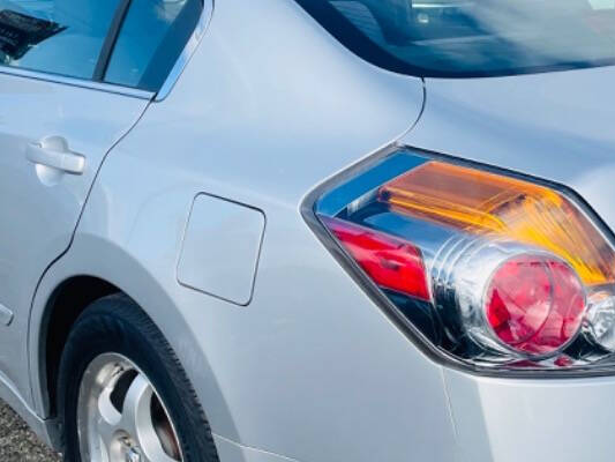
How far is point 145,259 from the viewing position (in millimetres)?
2187

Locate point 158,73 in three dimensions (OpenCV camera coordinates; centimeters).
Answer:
(-29, -31, 240)

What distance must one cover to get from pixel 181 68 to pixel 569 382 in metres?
1.04

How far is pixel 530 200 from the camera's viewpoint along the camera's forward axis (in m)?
1.78

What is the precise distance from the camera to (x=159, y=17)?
2.48 m

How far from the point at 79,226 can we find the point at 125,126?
22 centimetres

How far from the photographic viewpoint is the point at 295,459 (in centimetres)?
195

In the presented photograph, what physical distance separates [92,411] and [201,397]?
0.55 m

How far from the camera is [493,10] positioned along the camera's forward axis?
247 centimetres

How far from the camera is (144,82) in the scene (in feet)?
7.94

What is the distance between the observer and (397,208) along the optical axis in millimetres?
1831

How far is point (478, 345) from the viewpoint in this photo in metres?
1.73

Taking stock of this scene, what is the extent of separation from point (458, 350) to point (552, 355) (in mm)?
136

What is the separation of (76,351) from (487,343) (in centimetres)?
105

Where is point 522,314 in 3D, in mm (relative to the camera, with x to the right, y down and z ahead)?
(313, 122, 1735)

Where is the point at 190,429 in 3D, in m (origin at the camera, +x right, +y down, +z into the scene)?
(-0.20, 0.35, 2.15)

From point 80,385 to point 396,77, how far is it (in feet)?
3.22

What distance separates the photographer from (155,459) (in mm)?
2391
